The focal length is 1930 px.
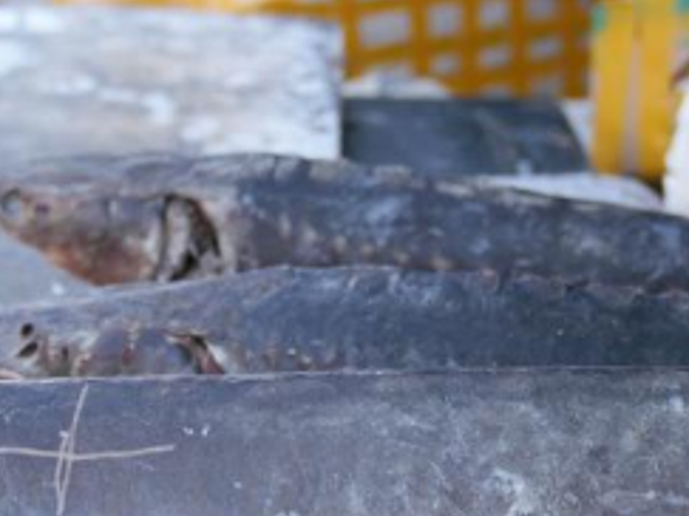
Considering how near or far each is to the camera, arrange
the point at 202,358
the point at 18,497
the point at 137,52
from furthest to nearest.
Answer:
1. the point at 137,52
2. the point at 202,358
3. the point at 18,497

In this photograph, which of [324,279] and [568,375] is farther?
[324,279]

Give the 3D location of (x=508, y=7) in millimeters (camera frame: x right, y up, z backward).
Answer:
(404, 620, -4807)

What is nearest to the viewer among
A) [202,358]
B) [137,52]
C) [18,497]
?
[18,497]

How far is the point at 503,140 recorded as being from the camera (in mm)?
3517

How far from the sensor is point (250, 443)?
5.20 ft

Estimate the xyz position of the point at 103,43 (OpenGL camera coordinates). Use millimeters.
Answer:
(-469, 417, -3739)

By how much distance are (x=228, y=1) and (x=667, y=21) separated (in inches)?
47.8

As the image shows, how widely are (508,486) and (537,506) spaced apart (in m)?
0.03

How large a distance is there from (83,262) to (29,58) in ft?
4.65

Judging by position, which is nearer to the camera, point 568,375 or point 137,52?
point 568,375

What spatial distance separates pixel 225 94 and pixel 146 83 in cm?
18

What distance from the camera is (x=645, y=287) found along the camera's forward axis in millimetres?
2168

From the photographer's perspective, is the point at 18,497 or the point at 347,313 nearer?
the point at 18,497

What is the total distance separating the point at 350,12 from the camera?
4.44m

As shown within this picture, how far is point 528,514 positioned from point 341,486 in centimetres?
15

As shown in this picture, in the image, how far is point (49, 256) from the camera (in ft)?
7.66

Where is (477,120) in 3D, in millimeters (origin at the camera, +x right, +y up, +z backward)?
(247, 257, -3632)

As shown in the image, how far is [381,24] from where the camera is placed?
14.8 ft

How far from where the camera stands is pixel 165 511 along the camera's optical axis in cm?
156

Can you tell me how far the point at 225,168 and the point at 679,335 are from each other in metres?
0.61

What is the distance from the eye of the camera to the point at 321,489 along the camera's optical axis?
1.56 meters

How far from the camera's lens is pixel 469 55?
476cm
